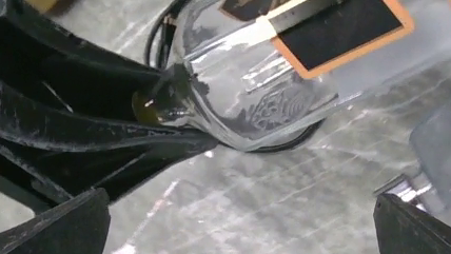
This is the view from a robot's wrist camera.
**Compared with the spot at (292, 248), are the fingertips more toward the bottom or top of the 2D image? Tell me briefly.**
The fingertips are nearer the top of the 2D image than the spot at (292, 248).

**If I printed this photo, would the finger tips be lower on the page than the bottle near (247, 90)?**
Yes.

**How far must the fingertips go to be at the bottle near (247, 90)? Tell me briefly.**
Roughly 0.074 metres.

